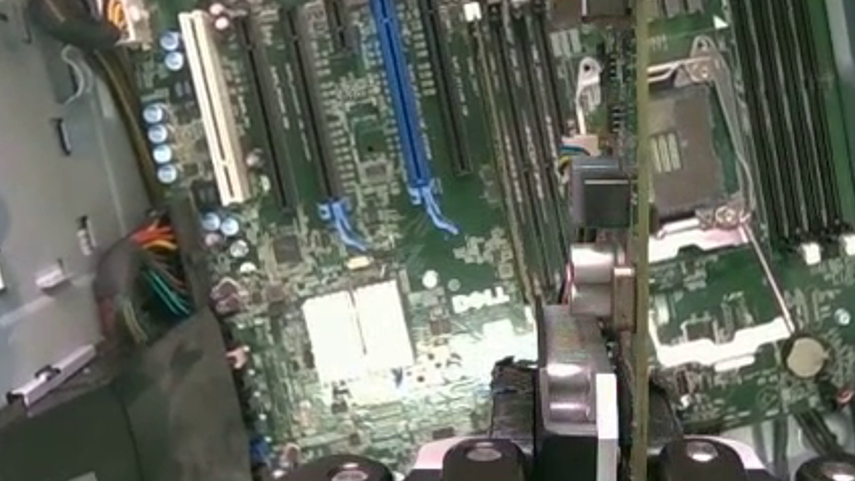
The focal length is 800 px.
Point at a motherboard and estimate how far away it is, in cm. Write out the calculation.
Position in the image: (372, 110)
Edges: (171, 207), (838, 101)
Apparent size = √((838 − 171)² + (207 − 101)²) = 675 px
Real size ≈ 31.2 cm
Depth = focal length × real size ÷ apparent size = 800 × 31.2 ÷ 675 = 37.0 cm
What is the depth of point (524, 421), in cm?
12.7
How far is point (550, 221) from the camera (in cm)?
37.3
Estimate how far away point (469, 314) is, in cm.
37.5
